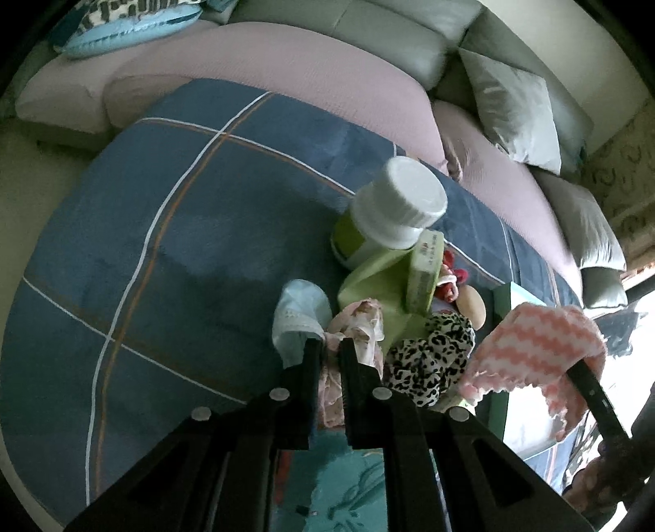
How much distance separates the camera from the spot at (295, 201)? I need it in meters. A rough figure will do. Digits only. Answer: 0.21
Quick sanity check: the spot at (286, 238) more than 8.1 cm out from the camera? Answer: Yes
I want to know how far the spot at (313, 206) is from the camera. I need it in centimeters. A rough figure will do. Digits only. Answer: 22
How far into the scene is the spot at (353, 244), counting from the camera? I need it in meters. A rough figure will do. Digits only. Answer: 0.18
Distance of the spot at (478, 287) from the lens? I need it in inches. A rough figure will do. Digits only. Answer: 10
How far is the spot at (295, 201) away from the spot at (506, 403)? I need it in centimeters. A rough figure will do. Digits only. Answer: 30
